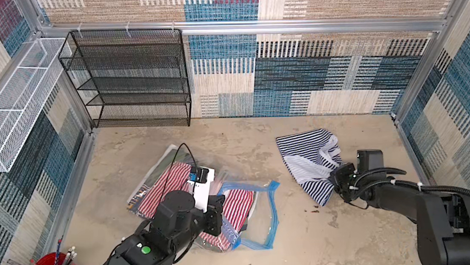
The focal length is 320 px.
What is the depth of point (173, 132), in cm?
119.7
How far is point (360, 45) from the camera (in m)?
1.04
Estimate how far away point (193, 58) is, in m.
1.07
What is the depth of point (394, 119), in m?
1.25
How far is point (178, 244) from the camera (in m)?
0.61
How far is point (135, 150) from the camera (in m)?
1.16
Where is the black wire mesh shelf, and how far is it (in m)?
(117, 73), 1.102 m
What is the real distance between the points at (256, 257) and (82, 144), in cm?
77.9
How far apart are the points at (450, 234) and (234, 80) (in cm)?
81.2
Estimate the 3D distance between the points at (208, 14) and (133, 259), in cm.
70.9
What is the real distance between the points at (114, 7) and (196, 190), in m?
0.61
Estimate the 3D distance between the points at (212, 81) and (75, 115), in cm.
52.0
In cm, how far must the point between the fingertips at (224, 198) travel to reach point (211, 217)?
10.5
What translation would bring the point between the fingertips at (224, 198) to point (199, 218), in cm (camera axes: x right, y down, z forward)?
-4.9, 2.5, -11.1
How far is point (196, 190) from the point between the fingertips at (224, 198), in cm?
12.9
